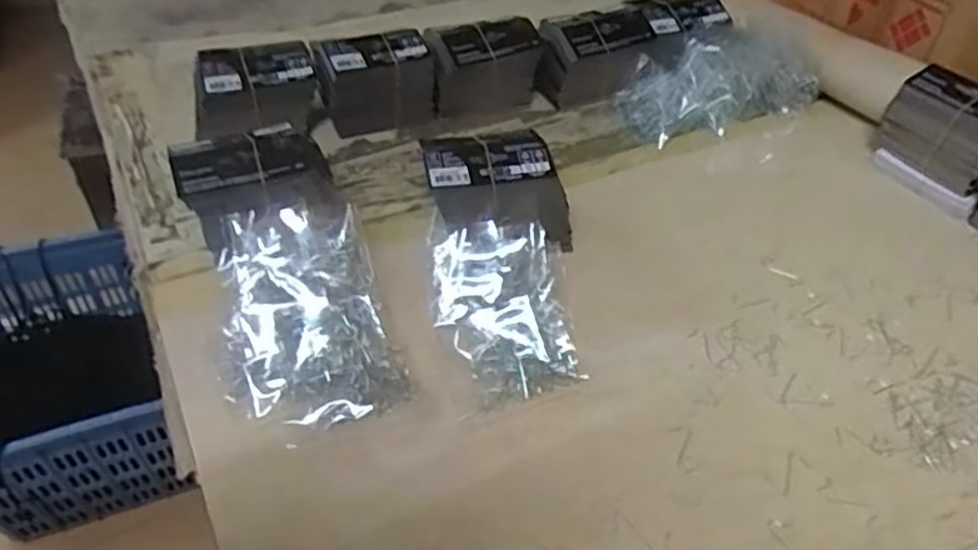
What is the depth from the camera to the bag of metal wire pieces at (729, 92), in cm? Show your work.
Edge pixels: (618, 112), (798, 53)
Physical size across the view: about 19.8 cm
Apparent size = sqrt((798 - 618)^2 + (112 - 53)^2) = 189 px
Focal length: about 720 px
Distance from the camera = focal length * physical size / apparent size = 720 * 19.8 / 189 = 75.4 cm
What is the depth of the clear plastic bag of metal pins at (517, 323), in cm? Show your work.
Edge pixels: (491, 219), (491, 410)
Physical size across the view: about 13.9 cm
Apparent size = 410 - 219 = 191 px
Distance from the camera = focal length * physical size / apparent size = 720 * 13.9 / 191 = 52.4 cm
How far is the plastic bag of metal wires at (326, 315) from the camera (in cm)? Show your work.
Edge pixels: (303, 203), (303, 429)
Physical size across the view: about 16.0 cm
Apparent size = 429 - 203 = 226 px
Distance from the camera = focal length * physical size / apparent size = 720 * 16.0 / 226 = 51.0 cm
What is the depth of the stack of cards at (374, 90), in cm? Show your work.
Edge pixels: (323, 88), (435, 65)
Physical size across the view: about 11.1 cm
Apparent size = sqrt((435 - 323)^2 + (88 - 65)^2) = 114 px
Distance from the camera = focal length * physical size / apparent size = 720 * 11.1 / 114 = 70.1 cm
